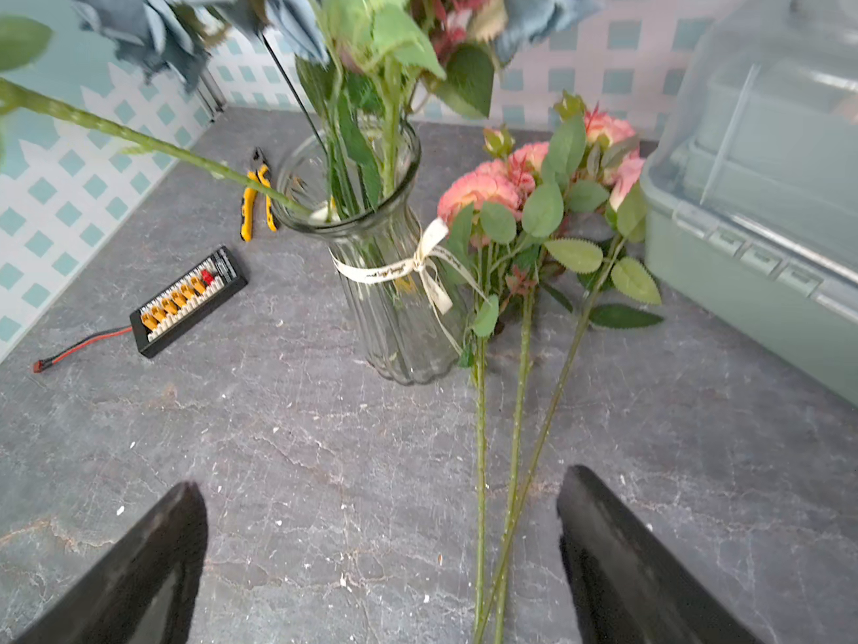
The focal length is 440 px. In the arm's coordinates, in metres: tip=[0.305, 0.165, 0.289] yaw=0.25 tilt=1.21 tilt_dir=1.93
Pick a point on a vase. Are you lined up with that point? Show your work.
Vase: at (403, 330)
Where the gripper would land if lowered vertically: (491, 630)
Offset right in the picture ≈ -0.032 m
Offset up in the picture ≈ 0.169 m
Picture right, in the arm's axes = (cos(yaw), sin(yaw)) = (cos(0.25), sin(0.25)) = (0.969, 0.247)
Picture up, in the arm's axes = (-sin(yaw), cos(yaw)) = (-0.247, 0.969)
Move = offset right * picture right + offset up * picture up = -0.032 * (0.969, 0.247) + 0.169 * (-0.247, 0.969) = (-0.073, 0.156) m
Goal = tip + move = (0.305, 0.165) + (-0.073, 0.156) = (0.232, 0.321) m
Length of the move = sqrt((-0.073)^2 + 0.156^2) = 0.172 m
Lined up (within 0.02 m)? 0.172 >= 0.02, so no
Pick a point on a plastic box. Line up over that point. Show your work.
Plastic box: at (826, 183)
Where the gripper would land if lowered vertically: (491, 630)
Offset right in the picture ≈ 0.221 m
Offset up in the picture ≈ 0.166 m
Picture right, in the arm's axes = (cos(yaw), sin(yaw)) = (cos(0.25), sin(0.25)) = (0.969, 0.247)
Picture up, in the arm's axes = (-sin(yaw), cos(yaw)) = (-0.247, 0.969)
Move = offset right * picture right + offset up * picture up = 0.221 * (0.969, 0.247) + 0.166 * (-0.247, 0.969) = (0.173, 0.215) m
Goal = tip + move = (0.305, 0.165) + (0.173, 0.215) = (0.478, 0.380) m
Length of the move = sqrt(0.173^2 + 0.215^2) = 0.276 m
Lined up to begin with (within 0.02 m)? 0.276 >= 0.02, so no
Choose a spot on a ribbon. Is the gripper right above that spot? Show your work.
Ribbon: at (429, 251)
Where the gripper would land if lowered vertically: (491, 630)
Offset right in the picture ≈ 0.004 m
Offset up in the picture ≈ 0.168 m
Picture right, in the arm's axes = (cos(yaw), sin(yaw)) = (cos(0.25), sin(0.25)) = (0.969, 0.247)
Picture up, in the arm's axes = (-sin(yaw), cos(yaw)) = (-0.247, 0.969)
Move = offset right * picture right + offset up * picture up = 0.004 * (0.969, 0.247) + 0.168 * (-0.247, 0.969) = (-0.038, 0.164) m
Goal = tip + move = (0.305, 0.165) + (-0.038, 0.164) = (0.267, 0.329) m
Length of the move = sqrt((-0.038)^2 + 0.164^2) = 0.168 m
Lined up (within 0.02 m)? 0.168 >= 0.02, so no
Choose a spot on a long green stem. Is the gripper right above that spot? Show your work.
Long green stem: at (590, 300)
Where the gripper would land if lowered vertically: (491, 630)
Offset right in the picture ≈ 0.123 m
Offset up in the picture ≈ 0.212 m
Picture right, in the arm's axes = (cos(yaw), sin(yaw)) = (cos(0.25), sin(0.25)) = (0.969, 0.247)
Picture up, in the arm's axes = (-sin(yaw), cos(yaw)) = (-0.247, 0.969)
Move = offset right * picture right + offset up * picture up = 0.123 * (0.969, 0.247) + 0.212 * (-0.247, 0.969) = (0.067, 0.236) m
Goal = tip + move = (0.305, 0.165) + (0.067, 0.236) = (0.372, 0.401) m
Length of the move = sqrt(0.067^2 + 0.236^2) = 0.245 m
Lined up (within 0.02 m)? 0.245 >= 0.02, so no
